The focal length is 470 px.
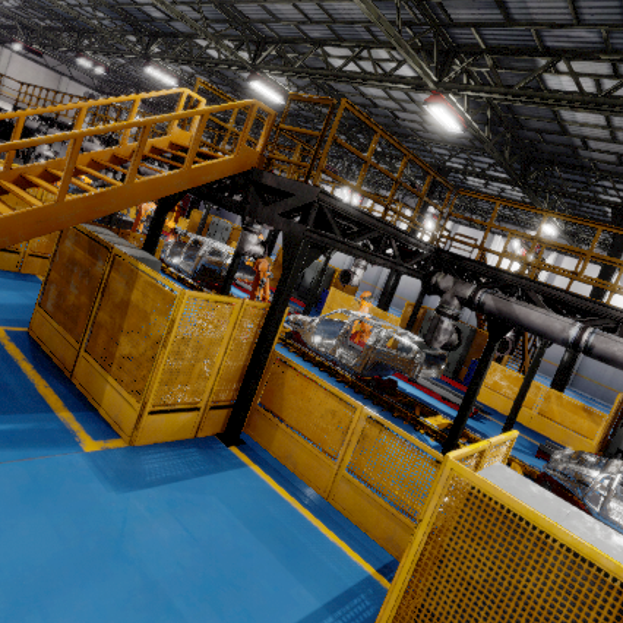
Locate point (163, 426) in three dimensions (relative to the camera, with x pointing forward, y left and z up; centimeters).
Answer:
(689, 205, -161)

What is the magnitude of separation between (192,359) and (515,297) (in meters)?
6.02

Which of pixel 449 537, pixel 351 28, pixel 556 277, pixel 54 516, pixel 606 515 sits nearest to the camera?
pixel 449 537

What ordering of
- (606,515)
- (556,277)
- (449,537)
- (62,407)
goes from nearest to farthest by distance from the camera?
1. (449,537)
2. (62,407)
3. (606,515)
4. (556,277)

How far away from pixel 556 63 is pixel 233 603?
37.5 ft

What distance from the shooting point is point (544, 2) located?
8.35 metres

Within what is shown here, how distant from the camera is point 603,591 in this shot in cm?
297

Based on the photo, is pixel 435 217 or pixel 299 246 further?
pixel 435 217

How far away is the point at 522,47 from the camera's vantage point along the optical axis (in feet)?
33.2

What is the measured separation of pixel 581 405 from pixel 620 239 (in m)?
5.74

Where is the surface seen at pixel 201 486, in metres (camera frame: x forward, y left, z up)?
(6.26, 1.38, -2.24)

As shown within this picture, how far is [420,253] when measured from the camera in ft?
31.6

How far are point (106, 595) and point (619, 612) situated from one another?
4.06m

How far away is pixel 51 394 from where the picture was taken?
727 centimetres

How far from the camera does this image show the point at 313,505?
6655 millimetres

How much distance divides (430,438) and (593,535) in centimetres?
776

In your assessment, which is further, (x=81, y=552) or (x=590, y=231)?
(x=590, y=231)

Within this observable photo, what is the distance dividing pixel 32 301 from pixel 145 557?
25.5ft

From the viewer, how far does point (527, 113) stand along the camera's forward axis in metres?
13.4

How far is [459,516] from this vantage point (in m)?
3.78

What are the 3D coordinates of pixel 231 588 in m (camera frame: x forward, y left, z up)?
(4.80, 0.75, -2.72)

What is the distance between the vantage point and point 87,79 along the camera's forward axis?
132ft

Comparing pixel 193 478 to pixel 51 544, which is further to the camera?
pixel 193 478
